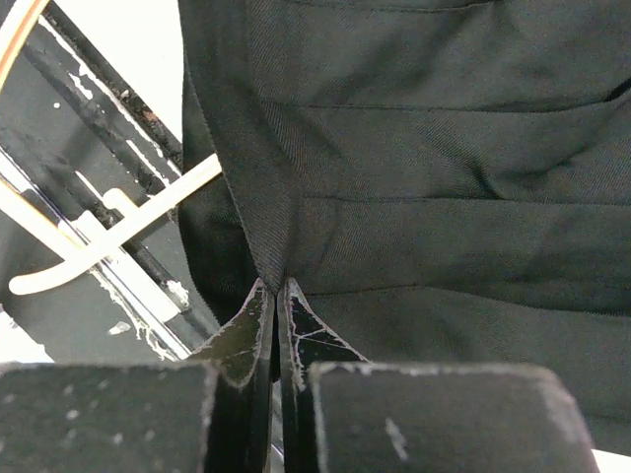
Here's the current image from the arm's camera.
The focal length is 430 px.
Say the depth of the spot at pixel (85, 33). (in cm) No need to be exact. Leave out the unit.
20
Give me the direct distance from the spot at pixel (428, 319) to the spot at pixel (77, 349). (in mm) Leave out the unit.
175
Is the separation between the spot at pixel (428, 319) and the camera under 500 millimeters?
Yes.
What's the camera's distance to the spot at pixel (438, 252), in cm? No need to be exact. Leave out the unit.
20
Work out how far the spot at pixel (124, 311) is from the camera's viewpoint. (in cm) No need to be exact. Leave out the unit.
21
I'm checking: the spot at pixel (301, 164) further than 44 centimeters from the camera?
No.
